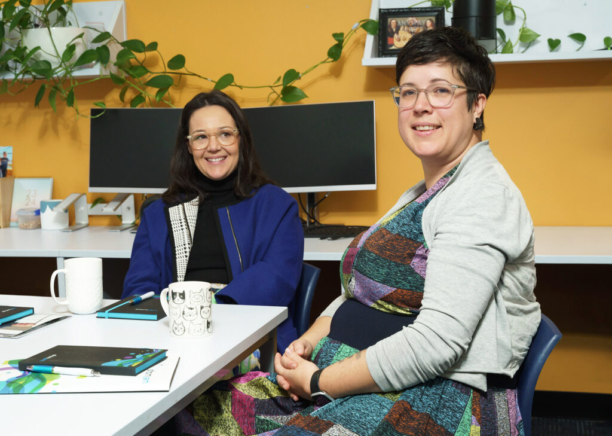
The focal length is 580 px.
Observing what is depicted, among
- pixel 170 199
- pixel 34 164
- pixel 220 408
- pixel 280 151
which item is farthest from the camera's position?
pixel 34 164

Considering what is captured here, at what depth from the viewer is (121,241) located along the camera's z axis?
2318 mm

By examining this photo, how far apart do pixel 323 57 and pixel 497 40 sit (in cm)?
75

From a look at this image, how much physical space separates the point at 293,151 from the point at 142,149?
0.70 m

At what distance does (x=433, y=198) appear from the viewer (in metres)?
1.12

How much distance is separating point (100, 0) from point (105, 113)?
1.92 ft

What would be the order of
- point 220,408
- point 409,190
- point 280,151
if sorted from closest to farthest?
point 220,408 → point 409,190 → point 280,151

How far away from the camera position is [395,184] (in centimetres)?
260

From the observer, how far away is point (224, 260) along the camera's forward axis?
5.83 feet

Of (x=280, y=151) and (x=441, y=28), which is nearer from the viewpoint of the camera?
(x=441, y=28)

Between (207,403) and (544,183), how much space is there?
73.8 inches

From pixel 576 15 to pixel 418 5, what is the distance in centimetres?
64

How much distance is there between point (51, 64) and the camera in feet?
8.71

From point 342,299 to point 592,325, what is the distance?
1598 millimetres

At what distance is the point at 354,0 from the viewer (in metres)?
2.56

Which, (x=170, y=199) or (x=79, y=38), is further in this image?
(x=79, y=38)

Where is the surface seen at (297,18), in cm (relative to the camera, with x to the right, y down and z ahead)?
(-4, -90, 262)

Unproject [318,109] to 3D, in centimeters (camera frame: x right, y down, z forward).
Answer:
(5, -46, 246)

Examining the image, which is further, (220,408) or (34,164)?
(34,164)

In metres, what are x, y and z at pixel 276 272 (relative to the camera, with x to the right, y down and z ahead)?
(-0.08, 0.16, 1.65)

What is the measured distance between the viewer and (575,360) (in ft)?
8.15

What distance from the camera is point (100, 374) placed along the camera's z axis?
875 mm

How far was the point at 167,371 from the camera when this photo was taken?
2.89ft
